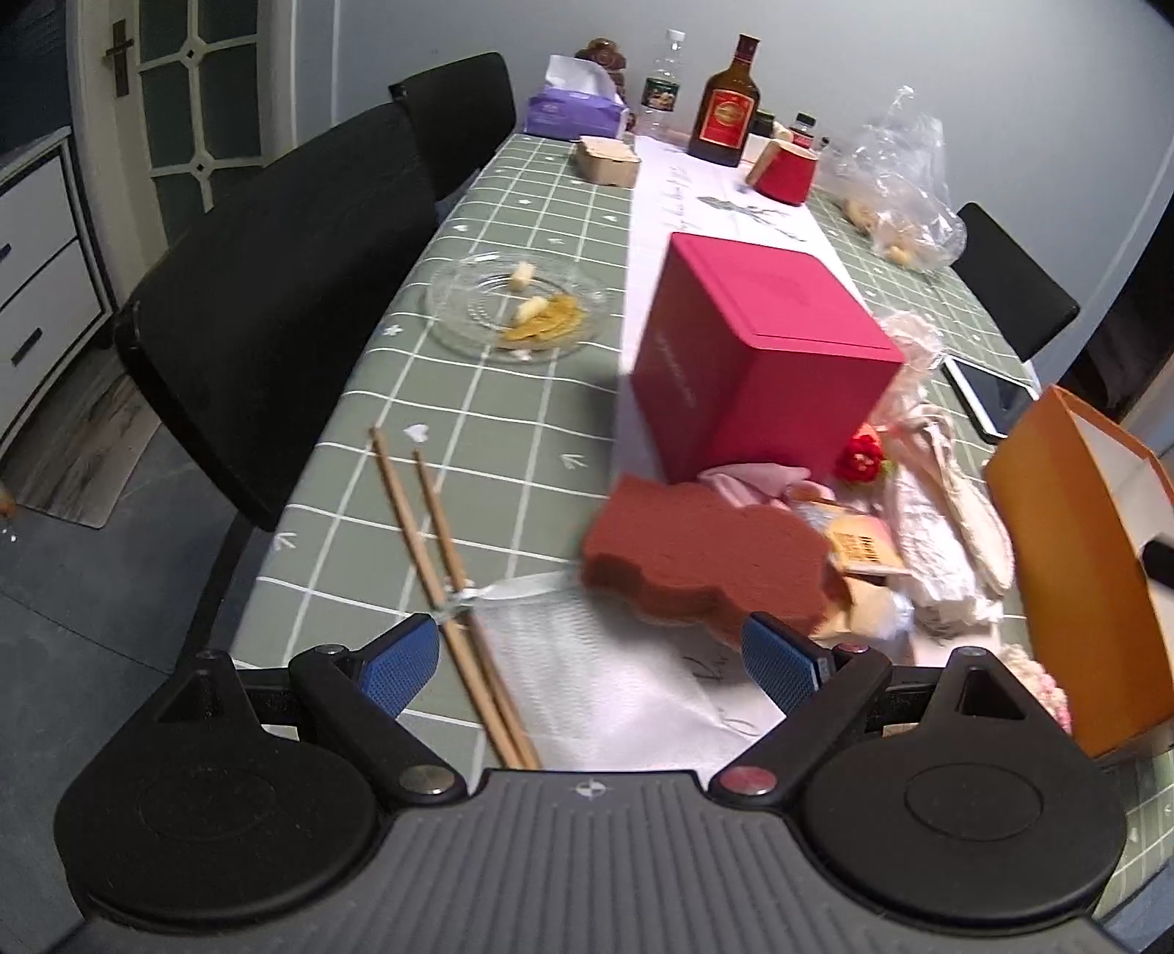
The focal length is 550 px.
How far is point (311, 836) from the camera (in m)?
0.045
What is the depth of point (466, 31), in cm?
75.7
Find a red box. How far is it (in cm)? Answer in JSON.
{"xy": [760, 359], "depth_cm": 24.6}
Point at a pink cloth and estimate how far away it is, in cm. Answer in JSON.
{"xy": [772, 485], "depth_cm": 31.0}
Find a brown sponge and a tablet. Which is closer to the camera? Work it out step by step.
Brown sponge: at (679, 551), depth ≈ 25.1 cm
Tablet: at (996, 402), depth ≈ 49.0 cm
Compare the depths: 25.1 < 49.0
Closer: brown sponge
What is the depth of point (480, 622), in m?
0.243
